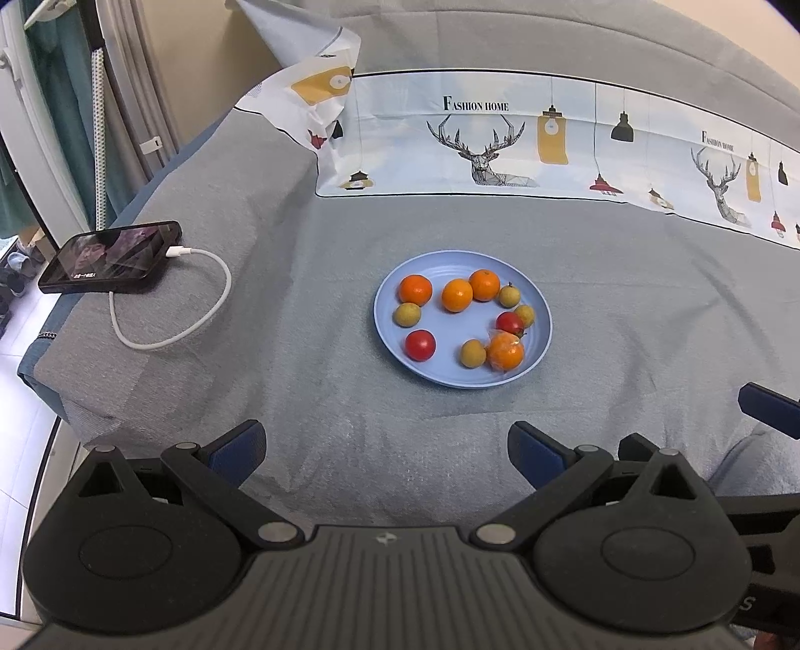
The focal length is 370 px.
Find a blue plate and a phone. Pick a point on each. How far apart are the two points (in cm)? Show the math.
Blue plate: at (451, 330), depth ~ 40.7 cm
Phone: at (120, 260), depth ~ 24.9 cm
Difference across the image ~ 30.0 cm
Depth difference = 40.7 - 24.9 = 15.8 cm
Straight-line distance = sqrt(difference across the image**2 + depth difference**2) = sqrt(30.0**2 + 15.8**2) = 33.9 cm
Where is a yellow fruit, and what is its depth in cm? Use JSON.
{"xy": [473, 355], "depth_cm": 36.6}
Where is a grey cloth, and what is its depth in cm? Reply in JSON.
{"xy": [670, 312], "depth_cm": 40.9}
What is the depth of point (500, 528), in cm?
6.1
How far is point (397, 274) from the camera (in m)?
0.437
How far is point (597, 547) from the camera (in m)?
0.051
